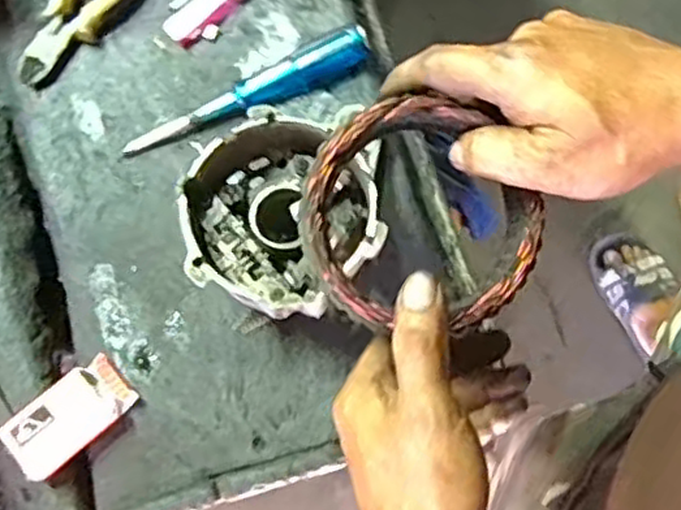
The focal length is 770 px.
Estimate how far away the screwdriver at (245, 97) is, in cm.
56.3
